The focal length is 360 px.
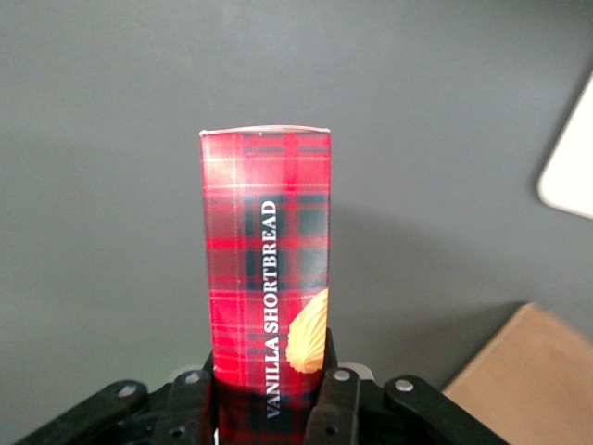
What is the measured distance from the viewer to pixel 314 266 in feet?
0.38

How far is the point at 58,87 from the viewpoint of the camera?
1.620 feet

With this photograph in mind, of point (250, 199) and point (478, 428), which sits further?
point (250, 199)

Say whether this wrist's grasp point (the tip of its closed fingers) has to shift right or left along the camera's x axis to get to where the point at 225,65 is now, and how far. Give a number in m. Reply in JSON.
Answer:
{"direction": "left", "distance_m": 0.086}

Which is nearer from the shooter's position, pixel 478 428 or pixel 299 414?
pixel 478 428

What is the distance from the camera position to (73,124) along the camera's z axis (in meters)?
0.51

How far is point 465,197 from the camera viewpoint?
20.65 inches

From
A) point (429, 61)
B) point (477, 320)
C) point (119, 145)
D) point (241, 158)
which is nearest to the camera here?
point (241, 158)

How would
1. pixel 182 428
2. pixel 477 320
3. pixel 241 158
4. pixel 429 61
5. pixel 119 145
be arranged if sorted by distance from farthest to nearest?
pixel 477 320 → pixel 119 145 → pixel 429 61 → pixel 241 158 → pixel 182 428

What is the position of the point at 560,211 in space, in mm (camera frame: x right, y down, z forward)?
(385, -23, 527)

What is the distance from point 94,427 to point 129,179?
0.50m

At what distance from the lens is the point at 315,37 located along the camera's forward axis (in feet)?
1.53

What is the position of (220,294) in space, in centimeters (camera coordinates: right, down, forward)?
(-2.6, 2.2, 11.7)

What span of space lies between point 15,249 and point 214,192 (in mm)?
631

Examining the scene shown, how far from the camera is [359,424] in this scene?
3.87 inches

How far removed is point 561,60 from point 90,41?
0.62m

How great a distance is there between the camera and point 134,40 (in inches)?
18.63

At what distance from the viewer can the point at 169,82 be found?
0.49 metres

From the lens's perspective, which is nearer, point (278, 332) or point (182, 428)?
point (182, 428)

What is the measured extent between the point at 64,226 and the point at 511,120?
26.68 inches

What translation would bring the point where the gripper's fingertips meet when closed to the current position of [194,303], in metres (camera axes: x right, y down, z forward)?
(-0.161, 0.073, 0.427)

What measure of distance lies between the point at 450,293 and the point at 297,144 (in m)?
0.54

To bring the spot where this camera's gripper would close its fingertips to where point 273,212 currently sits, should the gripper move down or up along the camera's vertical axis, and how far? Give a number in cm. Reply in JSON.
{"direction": "up", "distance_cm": 5.7}

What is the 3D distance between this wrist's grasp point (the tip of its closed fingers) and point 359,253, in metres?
0.41

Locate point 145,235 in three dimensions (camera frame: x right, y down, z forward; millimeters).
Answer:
(-238, 12, 557)

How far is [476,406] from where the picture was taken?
1.793 feet

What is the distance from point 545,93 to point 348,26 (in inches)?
10.96
